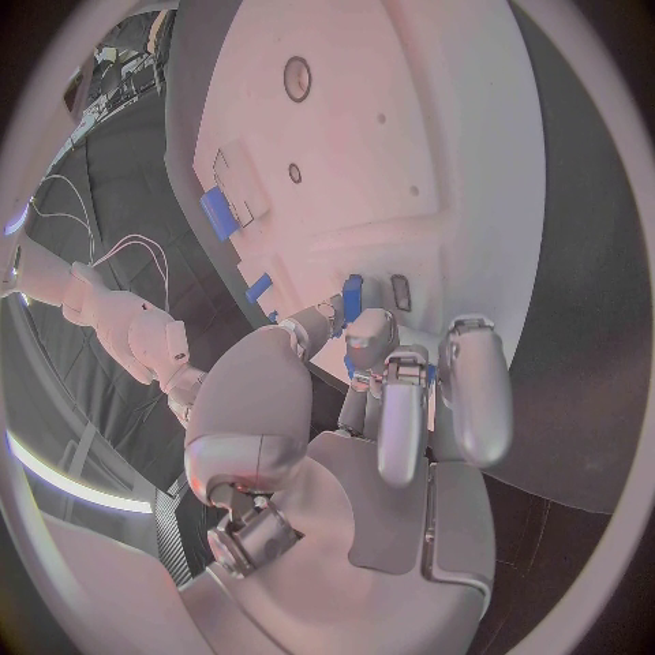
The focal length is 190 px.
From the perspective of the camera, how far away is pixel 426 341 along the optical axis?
0.435 feet

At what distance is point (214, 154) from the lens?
0.538 feet

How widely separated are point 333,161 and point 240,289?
45.9 cm

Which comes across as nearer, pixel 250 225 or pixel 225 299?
pixel 250 225

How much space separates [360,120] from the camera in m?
0.067

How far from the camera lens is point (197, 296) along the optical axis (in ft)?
2.844

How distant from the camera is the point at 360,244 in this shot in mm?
120

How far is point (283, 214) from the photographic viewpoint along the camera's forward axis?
155 mm

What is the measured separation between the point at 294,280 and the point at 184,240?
94.8cm

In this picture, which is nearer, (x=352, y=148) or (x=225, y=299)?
(x=352, y=148)

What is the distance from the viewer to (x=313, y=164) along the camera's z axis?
9.9 cm

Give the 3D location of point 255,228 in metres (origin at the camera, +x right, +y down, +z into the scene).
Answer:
(-0.092, -0.099, 0.206)

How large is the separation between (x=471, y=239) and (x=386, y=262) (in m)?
0.052

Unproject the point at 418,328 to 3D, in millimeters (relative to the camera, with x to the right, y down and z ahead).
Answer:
(62, -1, 123)

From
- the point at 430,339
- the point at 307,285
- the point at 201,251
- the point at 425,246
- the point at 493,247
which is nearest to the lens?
the point at 493,247

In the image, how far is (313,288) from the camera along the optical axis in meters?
0.197

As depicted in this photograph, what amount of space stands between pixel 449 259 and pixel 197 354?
118.0 centimetres

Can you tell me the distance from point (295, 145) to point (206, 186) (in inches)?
9.28

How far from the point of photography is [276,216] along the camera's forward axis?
0.165 metres

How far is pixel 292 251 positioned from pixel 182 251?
95.9 cm

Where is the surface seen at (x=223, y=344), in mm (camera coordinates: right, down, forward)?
(-664, 76, 1041)

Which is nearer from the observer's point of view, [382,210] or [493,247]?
[493,247]

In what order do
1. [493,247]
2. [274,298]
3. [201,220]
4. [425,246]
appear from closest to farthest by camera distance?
[493,247] → [425,246] → [274,298] → [201,220]
